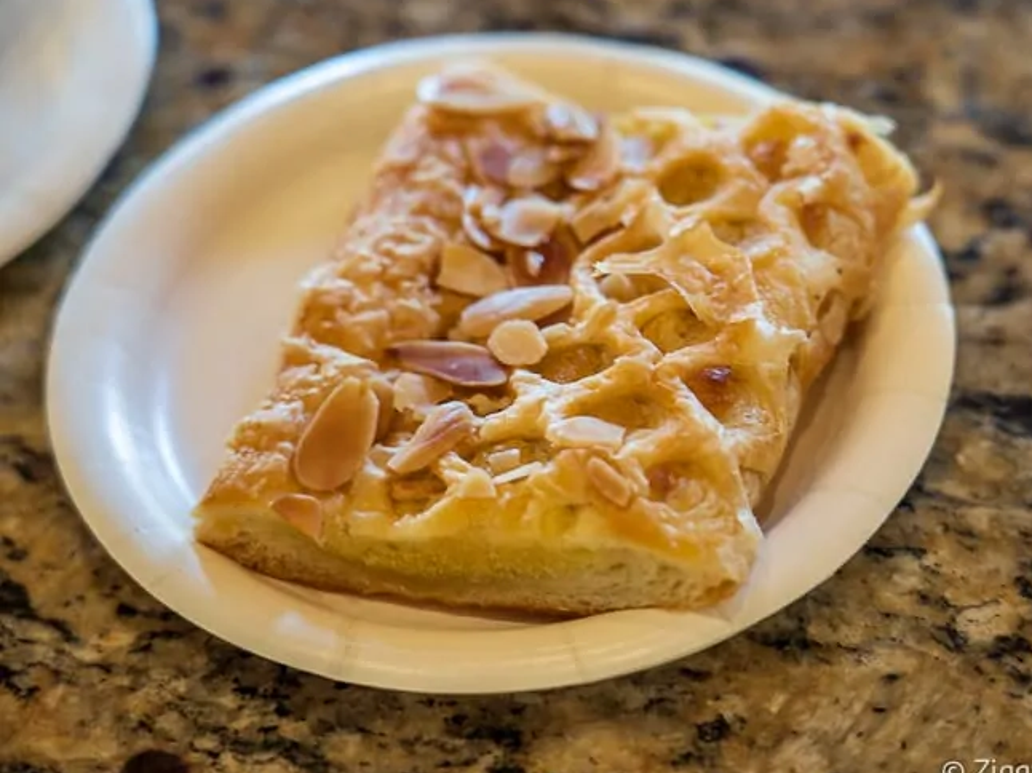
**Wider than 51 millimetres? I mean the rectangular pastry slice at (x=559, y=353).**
yes

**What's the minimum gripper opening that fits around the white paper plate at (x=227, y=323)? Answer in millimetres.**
166 millimetres

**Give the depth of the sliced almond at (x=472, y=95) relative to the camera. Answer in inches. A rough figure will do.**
16 inches

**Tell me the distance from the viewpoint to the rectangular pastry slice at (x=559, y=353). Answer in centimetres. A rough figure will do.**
37 centimetres

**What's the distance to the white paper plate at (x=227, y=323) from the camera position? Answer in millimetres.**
407 millimetres

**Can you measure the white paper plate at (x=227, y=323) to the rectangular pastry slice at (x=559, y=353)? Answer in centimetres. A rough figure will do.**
8 centimetres

